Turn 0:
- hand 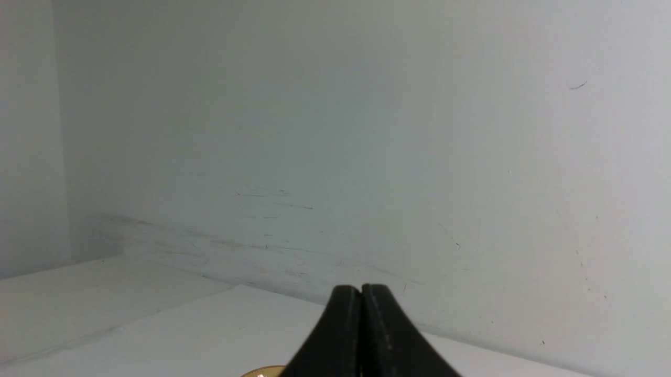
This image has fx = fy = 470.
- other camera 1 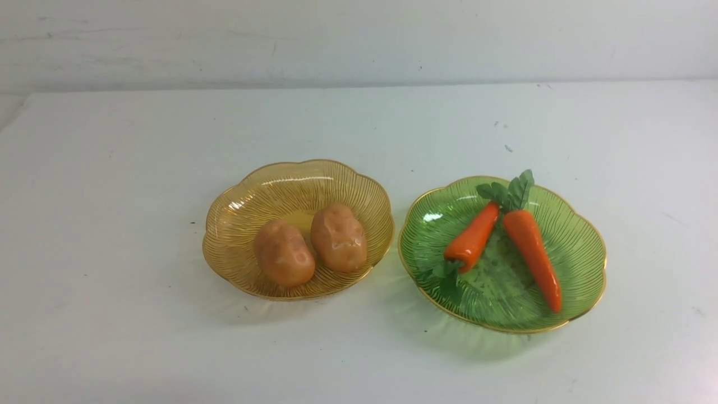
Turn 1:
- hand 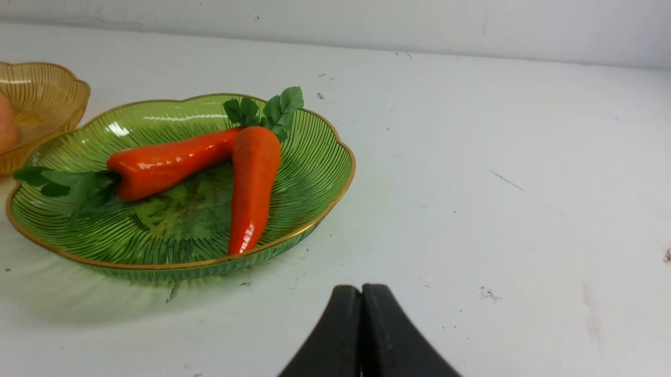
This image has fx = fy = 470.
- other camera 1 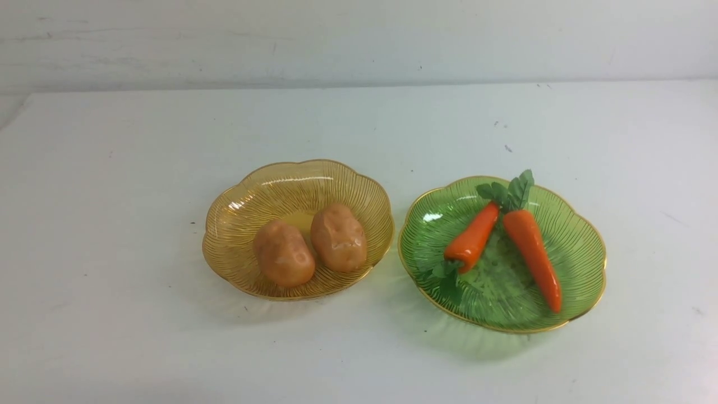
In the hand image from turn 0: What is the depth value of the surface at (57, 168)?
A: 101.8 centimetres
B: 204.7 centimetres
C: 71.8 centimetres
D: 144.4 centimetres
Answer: D
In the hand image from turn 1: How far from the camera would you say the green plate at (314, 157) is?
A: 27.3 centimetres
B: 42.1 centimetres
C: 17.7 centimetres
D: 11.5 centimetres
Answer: B
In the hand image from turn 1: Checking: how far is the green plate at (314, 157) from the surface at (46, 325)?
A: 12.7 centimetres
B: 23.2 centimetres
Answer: B
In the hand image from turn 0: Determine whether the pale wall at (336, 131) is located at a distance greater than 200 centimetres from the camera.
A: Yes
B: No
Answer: B
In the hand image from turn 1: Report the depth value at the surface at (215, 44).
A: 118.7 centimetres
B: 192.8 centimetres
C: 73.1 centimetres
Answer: C
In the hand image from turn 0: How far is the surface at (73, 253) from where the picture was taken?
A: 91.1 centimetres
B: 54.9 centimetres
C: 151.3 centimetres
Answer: C
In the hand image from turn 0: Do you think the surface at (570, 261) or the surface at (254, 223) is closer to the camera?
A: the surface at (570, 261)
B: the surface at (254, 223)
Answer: A
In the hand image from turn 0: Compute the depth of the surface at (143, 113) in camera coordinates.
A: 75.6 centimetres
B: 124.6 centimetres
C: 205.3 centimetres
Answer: B
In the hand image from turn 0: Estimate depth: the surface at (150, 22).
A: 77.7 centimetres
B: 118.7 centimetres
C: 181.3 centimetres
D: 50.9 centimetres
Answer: B
